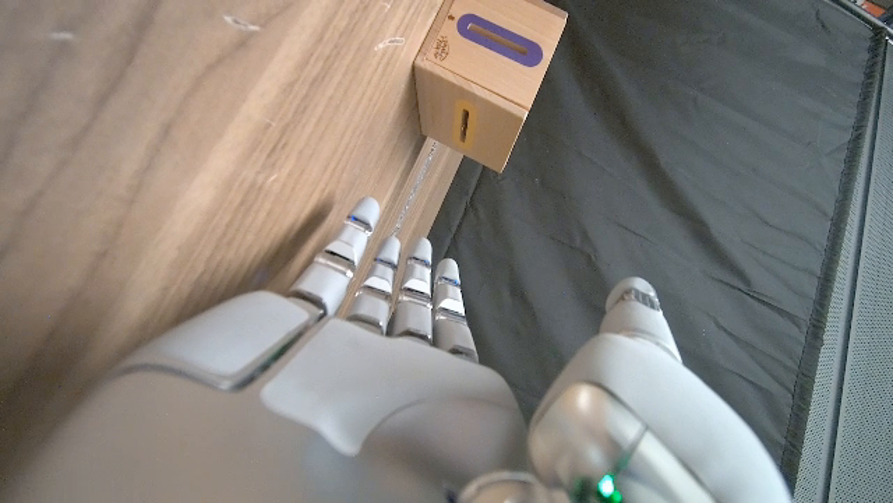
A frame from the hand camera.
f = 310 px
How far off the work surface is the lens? roughly 8.9 cm
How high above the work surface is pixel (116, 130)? roughly 0.0 cm
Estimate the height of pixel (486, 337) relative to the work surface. roughly 18.5 cm
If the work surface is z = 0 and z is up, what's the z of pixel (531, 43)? roughly 7.2 cm
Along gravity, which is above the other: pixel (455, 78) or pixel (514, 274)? pixel (514, 274)
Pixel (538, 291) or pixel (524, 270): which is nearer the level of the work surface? pixel (524, 270)
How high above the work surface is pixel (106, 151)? roughly 0.0 cm
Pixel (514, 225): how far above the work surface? roughly 15.4 cm
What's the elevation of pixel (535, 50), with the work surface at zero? roughly 7.6 cm
